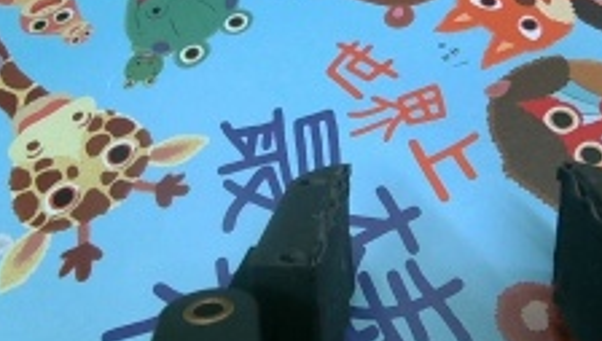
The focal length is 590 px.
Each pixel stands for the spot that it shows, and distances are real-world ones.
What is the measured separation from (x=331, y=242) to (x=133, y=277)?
0.060m

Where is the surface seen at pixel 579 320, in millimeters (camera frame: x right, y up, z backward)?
(42, -23, -84)

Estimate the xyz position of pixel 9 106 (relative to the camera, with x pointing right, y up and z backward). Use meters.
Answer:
(-0.071, 0.016, -0.160)

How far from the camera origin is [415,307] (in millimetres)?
107

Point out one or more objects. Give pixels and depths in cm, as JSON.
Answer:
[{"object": "cover", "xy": [283, 108], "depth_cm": 14.0}]

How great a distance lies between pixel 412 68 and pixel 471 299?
59 millimetres

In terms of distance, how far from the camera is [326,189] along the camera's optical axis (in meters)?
0.088

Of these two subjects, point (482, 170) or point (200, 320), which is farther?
point (482, 170)

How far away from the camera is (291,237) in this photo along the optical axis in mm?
75

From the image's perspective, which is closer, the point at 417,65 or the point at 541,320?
the point at 541,320

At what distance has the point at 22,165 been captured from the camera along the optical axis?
0.148 m

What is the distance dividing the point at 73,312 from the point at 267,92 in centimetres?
6.2

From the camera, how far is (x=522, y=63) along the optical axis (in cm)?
13.1

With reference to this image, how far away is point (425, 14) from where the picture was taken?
0.146 metres

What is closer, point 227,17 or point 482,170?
point 482,170

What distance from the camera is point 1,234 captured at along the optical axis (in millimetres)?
138

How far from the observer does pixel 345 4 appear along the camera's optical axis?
0.155 m

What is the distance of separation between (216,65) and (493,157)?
0.240 feet
